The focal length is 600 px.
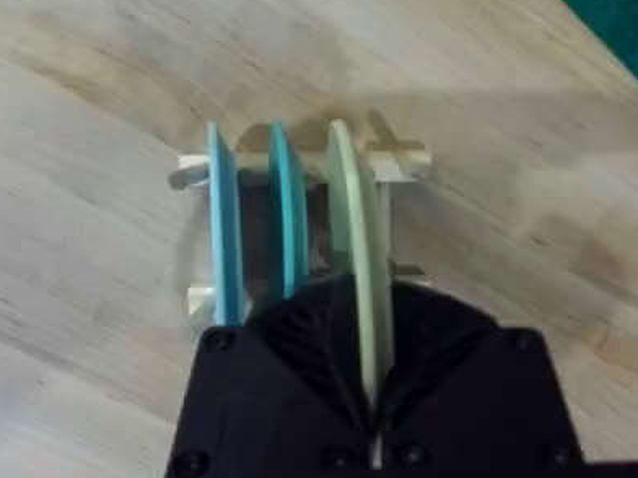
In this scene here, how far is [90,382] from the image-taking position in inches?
13.22

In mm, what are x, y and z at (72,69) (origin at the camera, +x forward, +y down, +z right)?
(308, -84, -122)

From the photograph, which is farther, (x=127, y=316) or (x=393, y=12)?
(x=127, y=316)

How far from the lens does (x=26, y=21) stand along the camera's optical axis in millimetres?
304

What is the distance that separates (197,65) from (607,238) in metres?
0.237

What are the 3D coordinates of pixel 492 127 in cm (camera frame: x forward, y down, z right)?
(30.9, -5.9, 9.2)

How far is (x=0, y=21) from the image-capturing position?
30.4 centimetres

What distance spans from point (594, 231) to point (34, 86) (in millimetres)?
301

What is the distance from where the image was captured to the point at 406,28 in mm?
301

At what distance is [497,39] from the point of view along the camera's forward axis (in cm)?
30.1

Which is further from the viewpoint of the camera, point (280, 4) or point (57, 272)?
point (57, 272)

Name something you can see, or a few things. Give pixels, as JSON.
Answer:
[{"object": "cream plate", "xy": [352, 231]}, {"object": "dish rack", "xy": [303, 176]}, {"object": "teal plate", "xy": [282, 207]}]

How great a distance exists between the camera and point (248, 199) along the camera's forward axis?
1.002 feet

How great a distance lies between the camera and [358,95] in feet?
1.009

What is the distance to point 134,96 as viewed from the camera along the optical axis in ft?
1.015

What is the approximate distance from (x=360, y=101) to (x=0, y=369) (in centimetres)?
24.1
